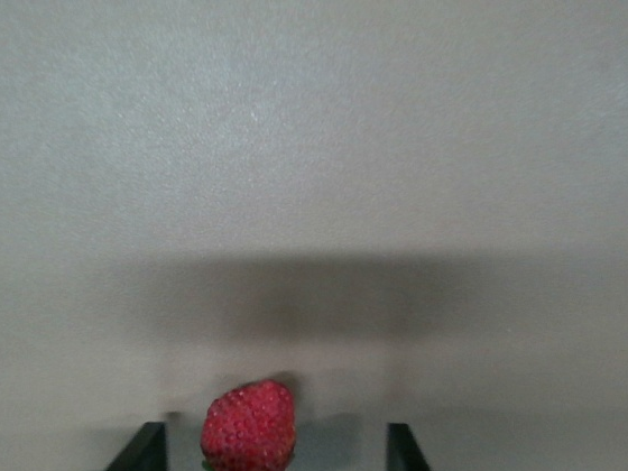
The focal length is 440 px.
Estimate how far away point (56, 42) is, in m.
0.135
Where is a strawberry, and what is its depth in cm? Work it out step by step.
Position in the image: (249, 426)
Edge pixels: (202, 448), (293, 424)
Size in the image = √((293 - 202)² + (448 - 424)²) = 94 px
Actual size ≈ 3.0 cm
Depth = focal length · actual size / size in the image = 440 · 3.0 / 94 = 14.0 cm
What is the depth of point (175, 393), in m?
0.155
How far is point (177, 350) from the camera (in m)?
0.152
